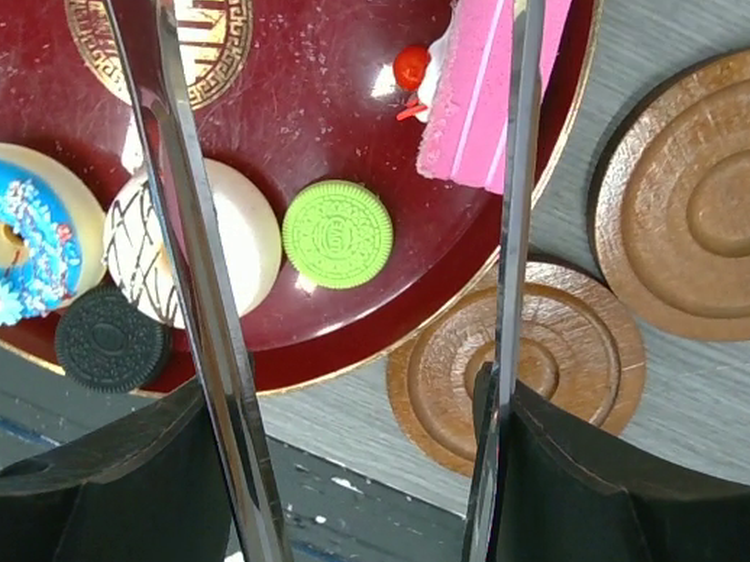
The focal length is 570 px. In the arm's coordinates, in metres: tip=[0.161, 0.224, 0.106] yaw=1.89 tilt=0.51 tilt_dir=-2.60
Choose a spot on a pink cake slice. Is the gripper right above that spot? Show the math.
Pink cake slice: at (493, 89)
Spot straight below the gripper: (391, 266)
Error right in the image ≈ 0.034 m
Error up in the image ≈ 0.070 m
Image right, in the arm's axes = (cos(yaw), sin(yaw)) = (cos(1.89), sin(1.89)) = (-0.314, 0.949)
Image up, in the arm's axes = (-sin(yaw), cos(yaw)) = (-0.949, -0.314)
Move = error right × image right + error up × image up = 0.034 × (-0.314, 0.949) + 0.070 × (-0.949, -0.314) = (-0.077, 0.010) m
Target = tip + move = (0.161, 0.224) + (-0.077, 0.010) = (0.084, 0.234) m
Length of the move = √((-0.077)² + 0.010²) = 0.078 m
Lined up (within 0.02 m)? 0.078 ≥ 0.02, so no
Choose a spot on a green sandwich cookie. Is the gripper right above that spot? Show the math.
Green sandwich cookie: at (336, 233)
Spot straight below the gripper: (391, 266)
Error right in the image ≈ -0.021 m
Error up in the image ≈ 0.015 m
Image right, in the arm's axes = (cos(yaw), sin(yaw)) = (cos(1.89), sin(1.89)) = (-0.314, 0.949)
Image up, in the arm's axes = (-sin(yaw), cos(yaw)) = (-0.949, -0.314)
Move = error right × image right + error up × image up = -0.021 × (-0.314, 0.949) + 0.015 × (-0.949, -0.314) = (-0.008, -0.025) m
Target = tip + move = (0.161, 0.224) + (-0.008, -0.025) = (0.153, 0.199) m
Length of the move = √((-0.008)² + (-0.025)²) = 0.026 m
Lined up (within 0.02 m)? 0.026 ≥ 0.02, so no
